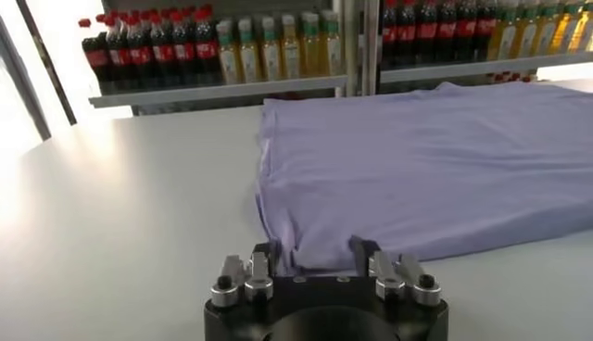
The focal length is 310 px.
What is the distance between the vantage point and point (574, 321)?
7.17 inches

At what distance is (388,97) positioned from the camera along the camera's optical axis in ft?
1.828

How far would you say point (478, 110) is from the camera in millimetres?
490

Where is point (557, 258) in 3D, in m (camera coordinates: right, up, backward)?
(0.192, -0.061, -0.223)

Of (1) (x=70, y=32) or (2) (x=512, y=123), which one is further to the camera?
(1) (x=70, y=32)

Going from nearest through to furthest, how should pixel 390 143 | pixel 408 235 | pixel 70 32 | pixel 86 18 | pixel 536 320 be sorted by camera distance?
pixel 536 320
pixel 408 235
pixel 390 143
pixel 86 18
pixel 70 32

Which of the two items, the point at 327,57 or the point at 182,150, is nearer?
the point at 182,150

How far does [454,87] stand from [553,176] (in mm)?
318

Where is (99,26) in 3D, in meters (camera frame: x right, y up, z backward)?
(-0.649, 0.491, -0.999)

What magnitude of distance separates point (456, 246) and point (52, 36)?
6.490 ft

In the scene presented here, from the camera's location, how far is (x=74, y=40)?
1504 millimetres

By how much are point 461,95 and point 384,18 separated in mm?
578

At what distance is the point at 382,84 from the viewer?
1.325 metres

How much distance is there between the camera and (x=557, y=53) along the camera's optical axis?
1112 mm

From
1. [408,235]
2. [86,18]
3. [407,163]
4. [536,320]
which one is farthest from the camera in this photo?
[86,18]

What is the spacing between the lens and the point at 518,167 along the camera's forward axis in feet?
1.087

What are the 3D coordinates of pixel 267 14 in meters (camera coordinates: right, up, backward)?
(-0.111, 0.614, -1.161)

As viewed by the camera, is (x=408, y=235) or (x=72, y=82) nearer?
(x=408, y=235)

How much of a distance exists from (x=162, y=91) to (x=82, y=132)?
583mm

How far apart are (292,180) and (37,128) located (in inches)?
79.42

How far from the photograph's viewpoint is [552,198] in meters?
0.277

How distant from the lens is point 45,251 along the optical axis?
0.263m

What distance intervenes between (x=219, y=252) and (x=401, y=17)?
1066 millimetres
